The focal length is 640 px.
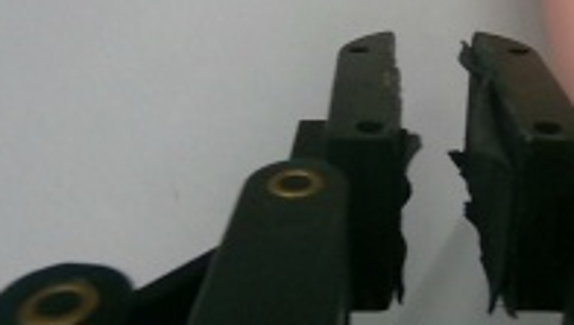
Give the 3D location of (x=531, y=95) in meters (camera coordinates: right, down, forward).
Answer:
(0.035, -0.010, 0.088)

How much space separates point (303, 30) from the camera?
0.495 feet

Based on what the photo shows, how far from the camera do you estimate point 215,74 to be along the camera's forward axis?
0.504ft

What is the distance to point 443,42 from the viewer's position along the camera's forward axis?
0.458 ft

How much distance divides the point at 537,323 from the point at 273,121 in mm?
70

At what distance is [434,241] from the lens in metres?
0.126

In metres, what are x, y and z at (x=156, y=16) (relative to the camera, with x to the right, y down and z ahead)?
(-0.032, -0.037, 0.164)

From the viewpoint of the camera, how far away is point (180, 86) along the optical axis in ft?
0.510

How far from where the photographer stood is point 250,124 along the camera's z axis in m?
0.147

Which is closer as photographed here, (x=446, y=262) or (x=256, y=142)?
(x=446, y=262)

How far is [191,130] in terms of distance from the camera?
0.494 ft

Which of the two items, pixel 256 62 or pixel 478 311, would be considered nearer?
pixel 478 311

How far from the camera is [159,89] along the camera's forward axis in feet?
0.514

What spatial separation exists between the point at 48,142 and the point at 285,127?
5.8 centimetres

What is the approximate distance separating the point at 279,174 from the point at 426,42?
7.4 cm

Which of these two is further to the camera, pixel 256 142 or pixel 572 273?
pixel 256 142

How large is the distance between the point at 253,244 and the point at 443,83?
0.266 feet

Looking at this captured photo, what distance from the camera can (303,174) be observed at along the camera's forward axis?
0.080m

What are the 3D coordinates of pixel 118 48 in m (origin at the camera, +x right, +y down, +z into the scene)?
(-0.041, -0.029, 0.164)

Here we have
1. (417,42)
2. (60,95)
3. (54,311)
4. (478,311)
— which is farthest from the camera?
(60,95)

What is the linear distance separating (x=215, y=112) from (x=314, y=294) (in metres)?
0.093

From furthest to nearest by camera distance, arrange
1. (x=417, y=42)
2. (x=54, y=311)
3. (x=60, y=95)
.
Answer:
(x=60, y=95) → (x=417, y=42) → (x=54, y=311)

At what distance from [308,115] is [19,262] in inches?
2.79
